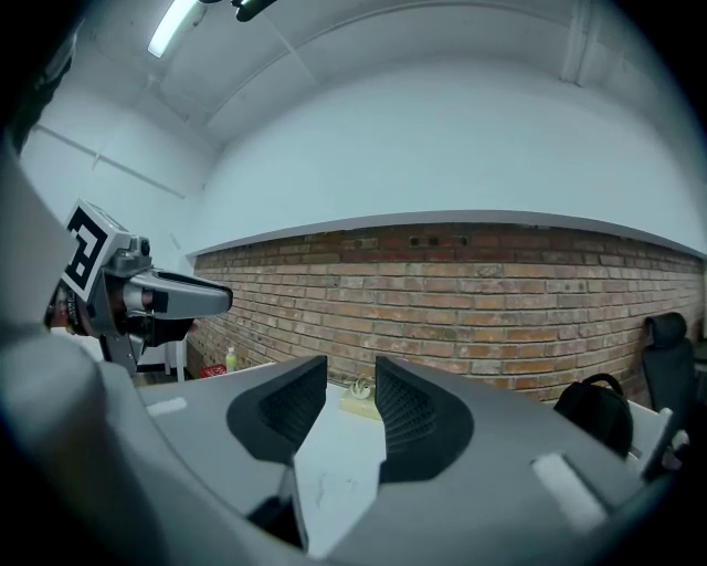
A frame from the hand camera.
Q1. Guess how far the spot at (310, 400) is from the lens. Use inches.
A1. 3.2 in

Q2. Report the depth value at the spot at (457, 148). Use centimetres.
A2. 48.8 cm

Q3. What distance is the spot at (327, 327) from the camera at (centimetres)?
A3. 71.4 cm

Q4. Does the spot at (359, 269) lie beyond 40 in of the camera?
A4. No

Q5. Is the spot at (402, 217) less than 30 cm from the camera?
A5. No

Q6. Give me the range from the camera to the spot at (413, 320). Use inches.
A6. 23.1 in

